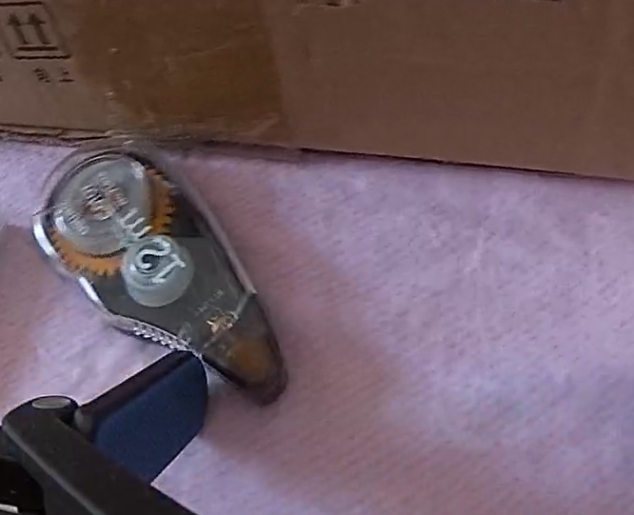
Nearer to camera: pixel (x=603, y=88), or pixel (x=363, y=113)?
pixel (x=603, y=88)

distance from the correction tape dispenser at (x=164, y=275) to the open cardboard box at (x=311, y=51)? No need to be exact.
0.06 metres

Quick sanity check: the open cardboard box at (x=311, y=51) more than 0.3 metres out from the camera?
no

How far apart are pixel (x=603, y=88) and pixel (x=363, y=113) in real space, point to point? No need to be exact.
0.06 metres

Pixel (x=62, y=248) and pixel (x=240, y=149): distance? No need to be exact.
0.06 metres

